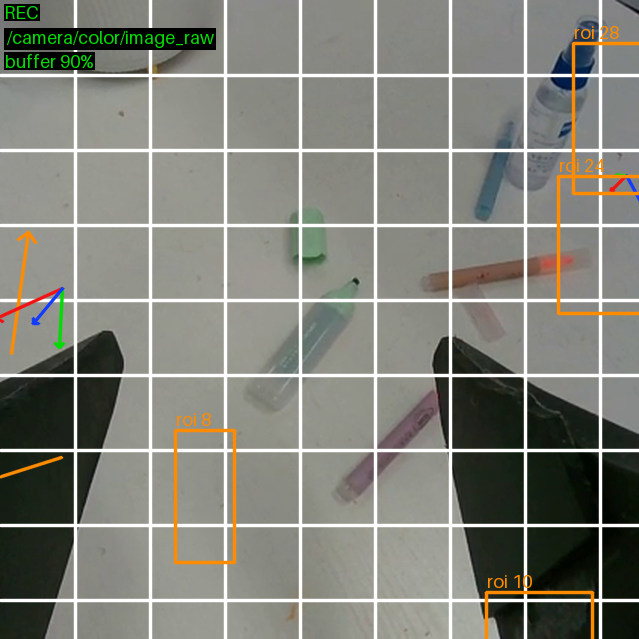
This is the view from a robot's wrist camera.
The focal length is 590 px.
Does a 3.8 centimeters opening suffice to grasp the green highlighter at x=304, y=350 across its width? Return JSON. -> {"estimate": true}
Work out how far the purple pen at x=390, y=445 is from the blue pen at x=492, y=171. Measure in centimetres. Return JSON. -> {"estimate_cm": 23.5}
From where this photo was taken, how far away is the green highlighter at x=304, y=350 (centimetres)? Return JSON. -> {"estimate_cm": 36.3}
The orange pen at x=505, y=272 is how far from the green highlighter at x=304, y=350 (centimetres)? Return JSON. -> {"estimate_cm": 14.8}
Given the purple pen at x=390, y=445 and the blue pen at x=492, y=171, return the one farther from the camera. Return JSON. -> {"estimate": "blue pen"}
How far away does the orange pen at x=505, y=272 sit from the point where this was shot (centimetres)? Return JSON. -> {"estimate_cm": 39.9}
